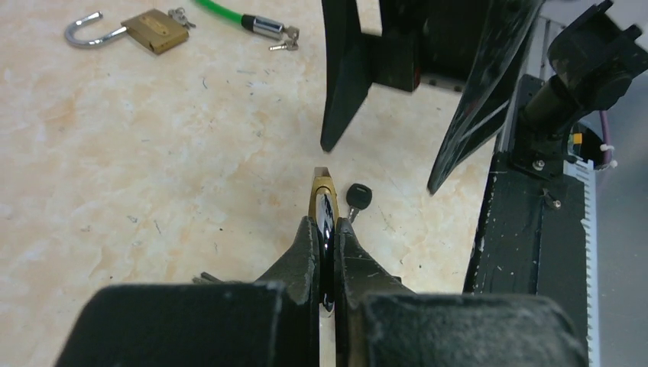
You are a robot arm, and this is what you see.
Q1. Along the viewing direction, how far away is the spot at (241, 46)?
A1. 0.447 metres

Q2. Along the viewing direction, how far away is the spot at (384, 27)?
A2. 0.240 metres

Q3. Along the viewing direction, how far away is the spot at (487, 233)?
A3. 0.358 metres

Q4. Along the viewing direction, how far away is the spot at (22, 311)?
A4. 0.251 metres

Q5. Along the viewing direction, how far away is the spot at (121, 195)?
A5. 0.311 metres

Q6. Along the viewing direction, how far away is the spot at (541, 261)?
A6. 0.348 metres

